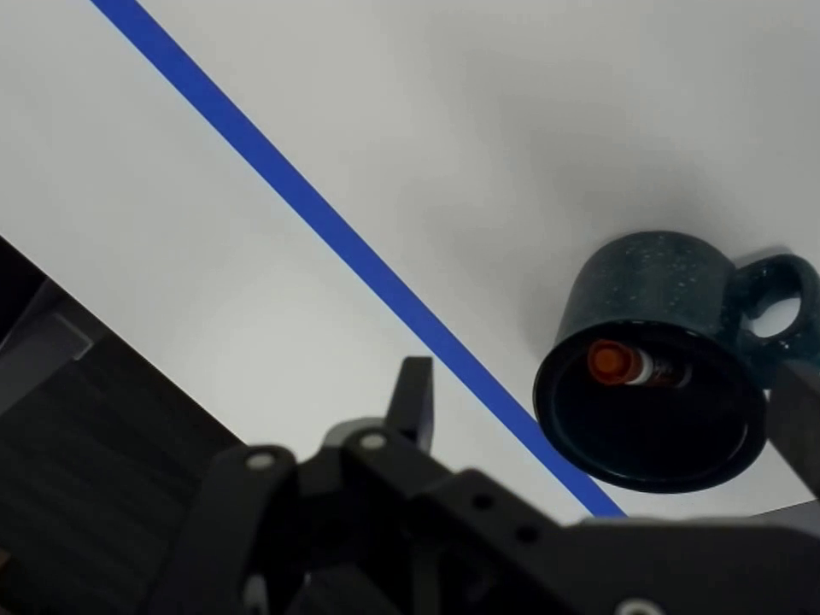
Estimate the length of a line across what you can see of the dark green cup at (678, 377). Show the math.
True size ≈ 12.2 cm
Edges: (634, 489), (727, 258)
Size in the image = √((727 - 634)² + (489 - 258)²) = 249 px
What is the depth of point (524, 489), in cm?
48.1
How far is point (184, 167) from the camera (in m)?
0.401
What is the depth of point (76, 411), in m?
2.353
